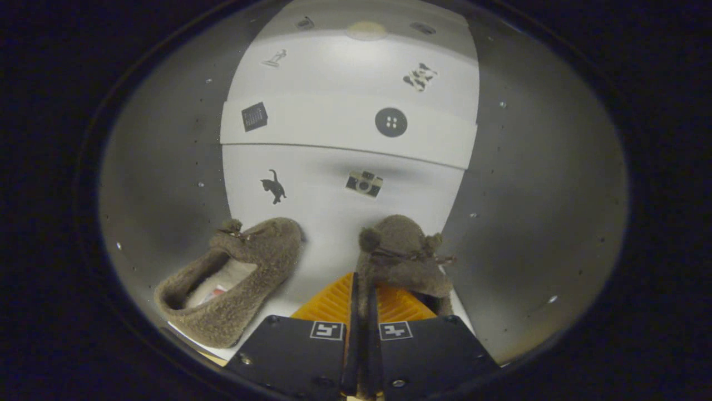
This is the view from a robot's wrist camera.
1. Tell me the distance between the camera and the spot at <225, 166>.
19.1 cm
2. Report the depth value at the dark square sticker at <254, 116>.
16.2 cm
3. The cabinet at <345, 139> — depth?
18.2 cm
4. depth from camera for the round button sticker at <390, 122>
17.3 cm
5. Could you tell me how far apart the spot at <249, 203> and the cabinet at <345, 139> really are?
16.8 cm
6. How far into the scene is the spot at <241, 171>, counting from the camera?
19.7 cm
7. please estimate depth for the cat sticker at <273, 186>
20.9 cm
